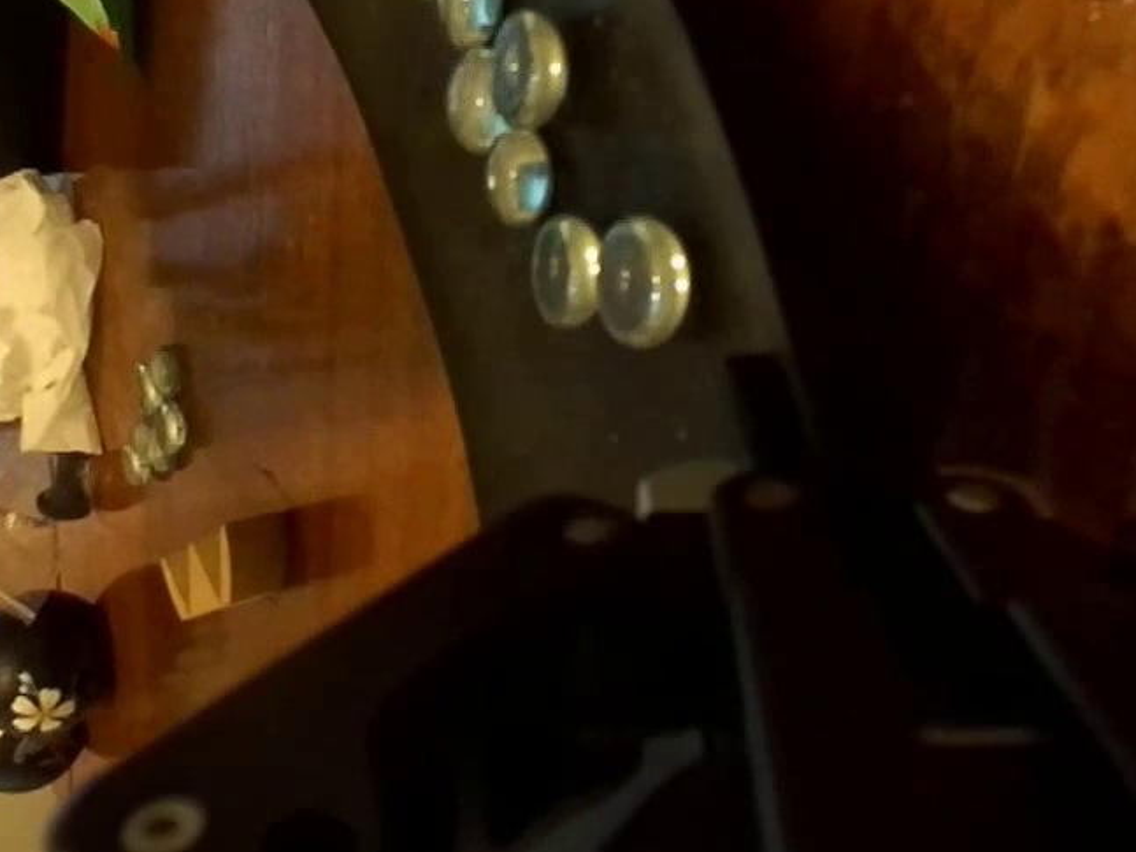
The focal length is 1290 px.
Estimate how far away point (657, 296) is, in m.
0.174
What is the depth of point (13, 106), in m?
0.559
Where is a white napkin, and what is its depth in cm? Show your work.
Pixel: (35, 304)
Opposite edges: (22, 173), (24, 450)
Span in the image = √((24 − 22)² + (450 − 173)²) = 277 px
Actual span ≈ 12.6 cm
Depth = focal length × actual span / span in the image = 1290 × 12.6 / 277 = 58.7 cm
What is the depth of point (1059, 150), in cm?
16.3
